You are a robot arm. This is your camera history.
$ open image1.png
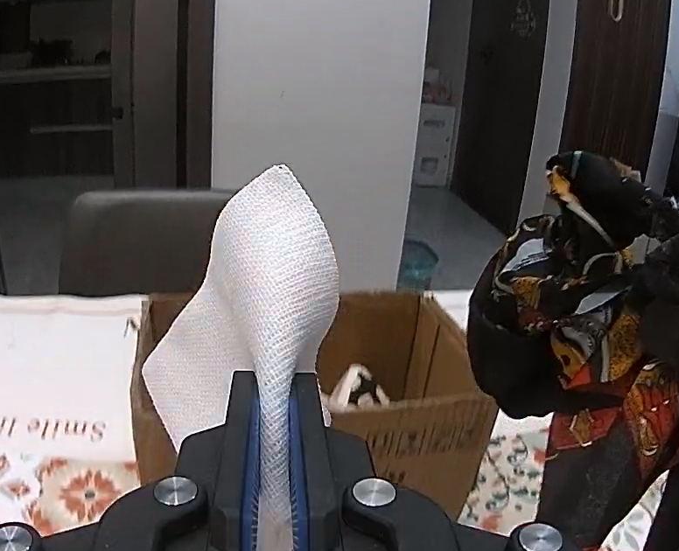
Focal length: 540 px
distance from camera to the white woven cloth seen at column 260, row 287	0.12 metres
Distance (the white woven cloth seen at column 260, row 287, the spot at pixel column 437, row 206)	3.47 metres
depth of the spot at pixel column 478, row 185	3.48 metres
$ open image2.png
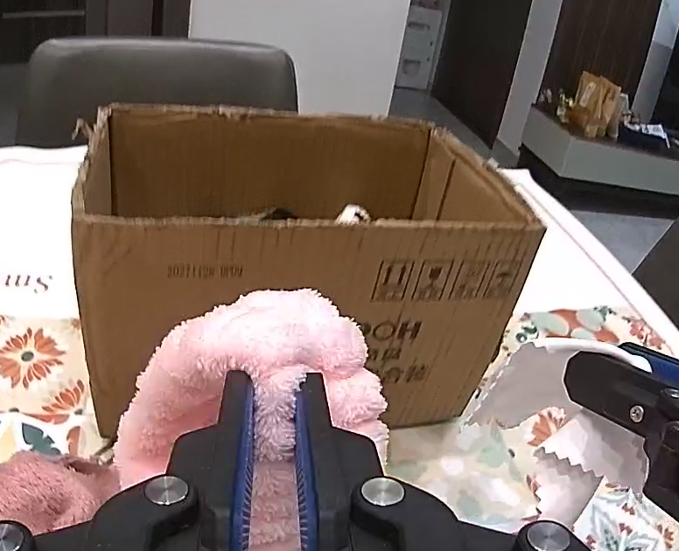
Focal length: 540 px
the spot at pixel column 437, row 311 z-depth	0.28 metres
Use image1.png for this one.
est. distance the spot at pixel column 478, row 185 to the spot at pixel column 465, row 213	0.22 metres
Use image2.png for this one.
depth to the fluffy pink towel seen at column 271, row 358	0.13 metres
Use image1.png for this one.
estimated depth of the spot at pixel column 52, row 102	2.94 metres
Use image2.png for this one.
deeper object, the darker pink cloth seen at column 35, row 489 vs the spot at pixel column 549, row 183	the spot at pixel column 549, row 183
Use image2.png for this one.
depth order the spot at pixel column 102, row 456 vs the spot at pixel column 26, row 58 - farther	the spot at pixel column 26, row 58
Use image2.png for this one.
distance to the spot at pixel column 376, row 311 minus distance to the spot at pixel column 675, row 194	-2.34 metres
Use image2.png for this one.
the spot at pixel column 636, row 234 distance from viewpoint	2.47 metres
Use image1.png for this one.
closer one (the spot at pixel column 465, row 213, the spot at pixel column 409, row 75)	the spot at pixel column 409, row 75
